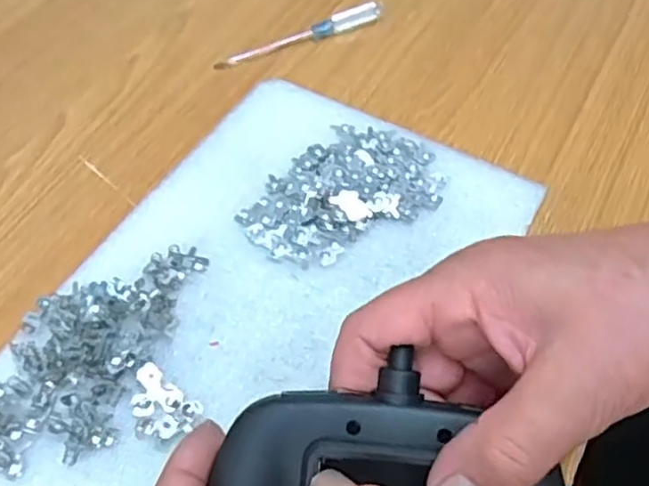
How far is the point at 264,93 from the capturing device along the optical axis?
431 millimetres

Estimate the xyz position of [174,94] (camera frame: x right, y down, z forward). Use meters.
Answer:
(-0.097, -0.096, 0.447)

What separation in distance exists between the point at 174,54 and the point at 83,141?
9.3cm

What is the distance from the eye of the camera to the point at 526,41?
0.472 metres

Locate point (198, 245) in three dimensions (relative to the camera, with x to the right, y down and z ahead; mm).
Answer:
(-65, 1, 355)

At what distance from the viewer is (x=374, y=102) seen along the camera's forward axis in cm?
43.8

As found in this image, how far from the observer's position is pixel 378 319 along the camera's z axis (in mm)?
223

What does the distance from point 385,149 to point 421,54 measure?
105mm

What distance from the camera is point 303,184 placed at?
37.5cm

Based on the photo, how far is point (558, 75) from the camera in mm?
450

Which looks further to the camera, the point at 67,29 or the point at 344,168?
the point at 67,29

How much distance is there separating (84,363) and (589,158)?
0.298 m

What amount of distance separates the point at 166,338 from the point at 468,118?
0.227 m

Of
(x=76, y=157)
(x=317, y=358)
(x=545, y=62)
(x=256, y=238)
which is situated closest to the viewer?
(x=317, y=358)

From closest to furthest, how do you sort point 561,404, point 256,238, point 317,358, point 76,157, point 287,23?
point 561,404, point 317,358, point 256,238, point 76,157, point 287,23

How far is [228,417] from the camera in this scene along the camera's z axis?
0.959ft

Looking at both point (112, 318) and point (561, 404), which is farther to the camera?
point (112, 318)

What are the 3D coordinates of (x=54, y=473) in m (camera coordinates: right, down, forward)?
(-0.113, 0.097, 0.286)

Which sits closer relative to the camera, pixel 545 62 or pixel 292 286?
pixel 292 286

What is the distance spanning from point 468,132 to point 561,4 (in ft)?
0.516

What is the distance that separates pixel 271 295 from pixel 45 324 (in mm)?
106

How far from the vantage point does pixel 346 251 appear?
0.348 m

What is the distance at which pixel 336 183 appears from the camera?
1.219 ft
